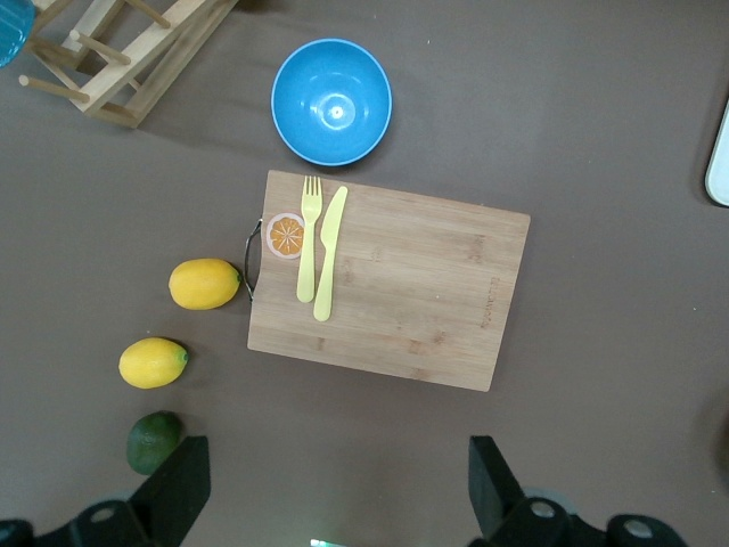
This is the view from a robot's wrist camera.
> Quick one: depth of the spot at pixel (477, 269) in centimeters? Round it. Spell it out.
fifty-six centimetres
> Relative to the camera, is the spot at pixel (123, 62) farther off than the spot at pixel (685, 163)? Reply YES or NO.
NO
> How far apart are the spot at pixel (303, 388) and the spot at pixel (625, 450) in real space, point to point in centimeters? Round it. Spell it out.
forty-six centimetres
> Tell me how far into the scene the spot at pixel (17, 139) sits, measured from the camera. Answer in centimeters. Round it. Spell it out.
fifty-six centimetres
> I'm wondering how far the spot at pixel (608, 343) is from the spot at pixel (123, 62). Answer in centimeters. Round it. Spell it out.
sixty-seven centimetres
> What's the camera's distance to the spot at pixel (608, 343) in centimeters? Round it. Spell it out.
fifty-eight centimetres
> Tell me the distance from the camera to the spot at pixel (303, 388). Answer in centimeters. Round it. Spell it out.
sixty-one centimetres
